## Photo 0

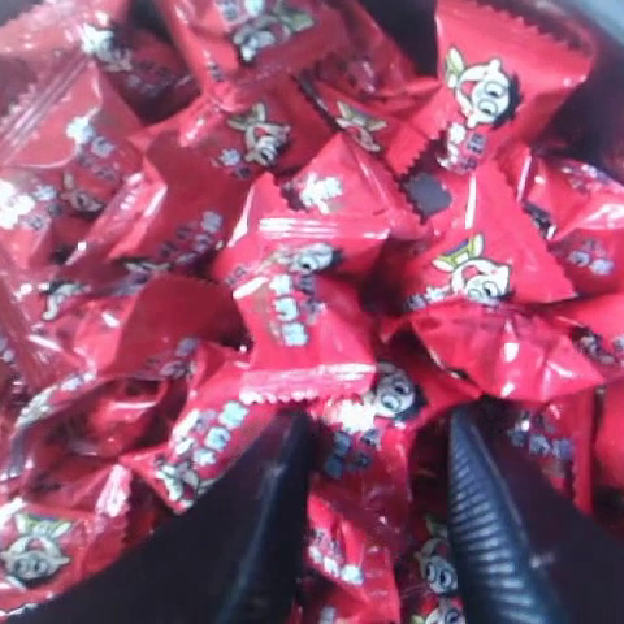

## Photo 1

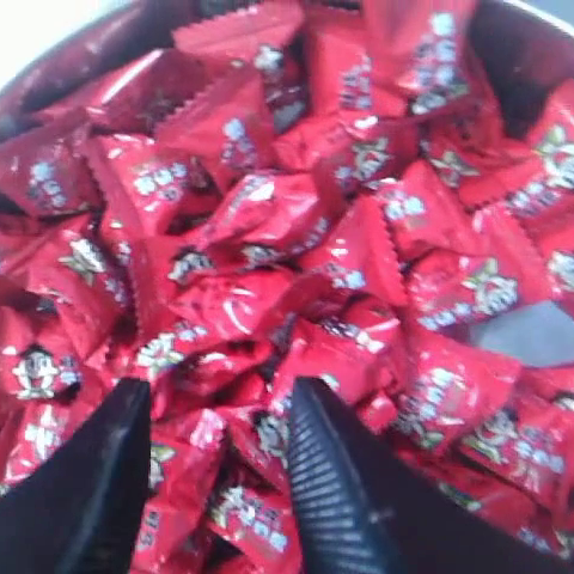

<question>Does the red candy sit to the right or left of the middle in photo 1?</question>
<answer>right</answer>
